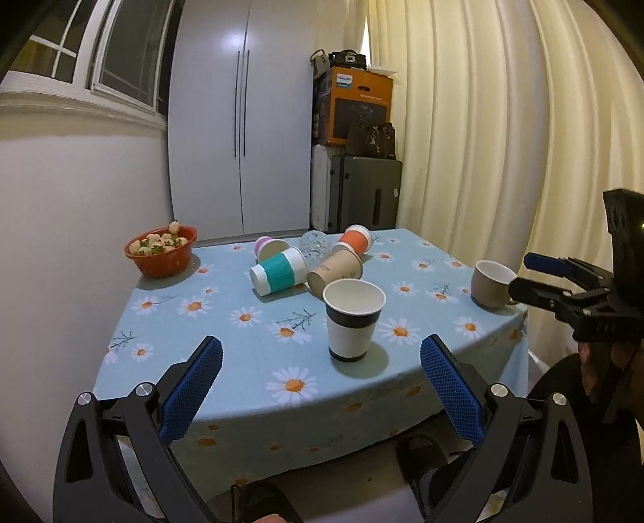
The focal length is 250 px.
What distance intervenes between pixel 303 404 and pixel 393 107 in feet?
5.518

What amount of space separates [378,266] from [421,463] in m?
0.509

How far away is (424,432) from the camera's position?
56.1cm

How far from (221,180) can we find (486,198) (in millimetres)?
1565

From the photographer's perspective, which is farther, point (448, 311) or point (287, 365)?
point (448, 311)

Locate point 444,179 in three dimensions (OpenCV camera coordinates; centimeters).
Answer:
(62.7, -46.2, 111.4)

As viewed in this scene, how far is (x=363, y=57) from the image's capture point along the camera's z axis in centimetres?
114.1

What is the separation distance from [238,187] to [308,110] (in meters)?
0.731

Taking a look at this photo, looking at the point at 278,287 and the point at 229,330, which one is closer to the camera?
the point at 229,330

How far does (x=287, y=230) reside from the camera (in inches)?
72.62

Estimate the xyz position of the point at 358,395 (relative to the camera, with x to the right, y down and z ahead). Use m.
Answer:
(0.044, 0.156, 0.278)

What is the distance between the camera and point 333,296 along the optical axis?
301 mm

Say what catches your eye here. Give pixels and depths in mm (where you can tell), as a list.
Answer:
- dark band (353, 319)
- clear glass (315, 245)
- flowered blue tablecloth (242, 362): 299 mm
- beige mug (492, 283): 382 mm
- white cupboard (242, 120): 1370 mm

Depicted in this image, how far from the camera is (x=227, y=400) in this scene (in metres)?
0.242

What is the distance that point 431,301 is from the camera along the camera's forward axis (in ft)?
1.442

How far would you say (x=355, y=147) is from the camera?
1321 millimetres

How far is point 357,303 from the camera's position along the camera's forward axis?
11.99 inches

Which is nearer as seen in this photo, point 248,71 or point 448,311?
point 448,311
